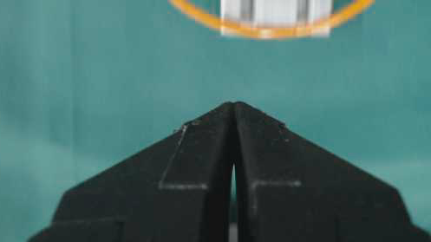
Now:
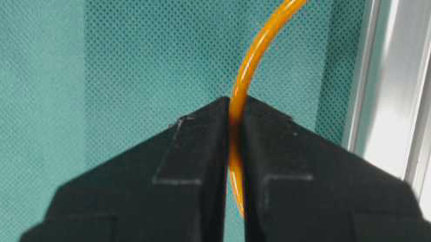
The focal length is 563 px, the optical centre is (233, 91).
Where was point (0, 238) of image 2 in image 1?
[11, 25]
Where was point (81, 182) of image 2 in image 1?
on the gripper
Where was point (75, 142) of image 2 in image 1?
out of view
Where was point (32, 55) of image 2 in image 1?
out of view
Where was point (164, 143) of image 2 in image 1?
on the gripper
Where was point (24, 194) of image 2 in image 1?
out of view
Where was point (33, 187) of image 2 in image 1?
out of view
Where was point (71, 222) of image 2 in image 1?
on the gripper
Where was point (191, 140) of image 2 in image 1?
on the gripper
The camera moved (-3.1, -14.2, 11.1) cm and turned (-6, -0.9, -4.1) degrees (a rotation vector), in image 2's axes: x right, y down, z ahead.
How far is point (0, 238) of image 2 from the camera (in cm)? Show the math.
Match in image 1: (11, 25)
Lens distortion: small
Without the rotation = (11, 25) rotated by (6, 0.9, 4.1) degrees = (24, -51)
Shift in y = -51 − 238 = -289 px
Pixels from centre = -51 − 91 = -142 px
Depth = (focal length × move down − pixels from centre × move ahead) ÷ shift = (563 × (-14.2) − (-142) × 11.1) ÷ (-289) = (-7994.6 − (-1576.2)) ÷ (-289) = -6418.4 ÷ (-289) = 22.2 cm
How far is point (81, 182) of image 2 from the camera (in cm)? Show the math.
Match in image 1: it moves with the camera, so can't triangulate
Depth by eye ≈ 8.7 cm
